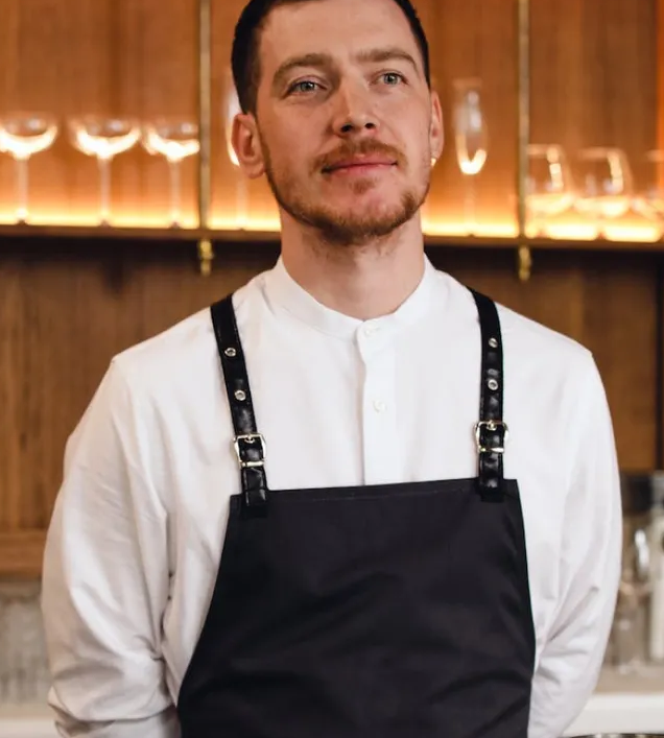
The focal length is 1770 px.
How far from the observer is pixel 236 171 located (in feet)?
10.7

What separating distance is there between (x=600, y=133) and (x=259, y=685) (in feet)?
6.81

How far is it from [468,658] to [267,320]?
408 mm

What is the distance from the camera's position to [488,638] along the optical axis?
1714 mm

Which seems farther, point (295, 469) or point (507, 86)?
point (507, 86)

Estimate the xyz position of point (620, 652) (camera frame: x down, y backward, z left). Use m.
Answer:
(0.48, -3.04, -0.49)

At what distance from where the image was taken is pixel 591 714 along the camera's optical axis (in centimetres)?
276

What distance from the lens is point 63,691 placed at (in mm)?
1838

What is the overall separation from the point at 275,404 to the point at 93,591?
264mm

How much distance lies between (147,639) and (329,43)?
636mm

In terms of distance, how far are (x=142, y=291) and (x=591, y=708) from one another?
3.60ft

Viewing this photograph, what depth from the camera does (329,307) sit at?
6.04 feet

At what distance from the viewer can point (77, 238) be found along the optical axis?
10.0ft

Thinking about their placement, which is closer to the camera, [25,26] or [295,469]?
[295,469]

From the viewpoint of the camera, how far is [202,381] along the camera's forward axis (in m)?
1.80

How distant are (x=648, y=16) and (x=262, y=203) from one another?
0.90m

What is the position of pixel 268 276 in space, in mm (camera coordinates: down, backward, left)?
(-99, -1889, 67)

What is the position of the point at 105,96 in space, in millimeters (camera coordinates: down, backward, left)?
(-492, -3184, 408)

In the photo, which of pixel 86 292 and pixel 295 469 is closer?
pixel 295 469

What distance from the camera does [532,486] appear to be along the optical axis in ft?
5.95

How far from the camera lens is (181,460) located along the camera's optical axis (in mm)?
1762
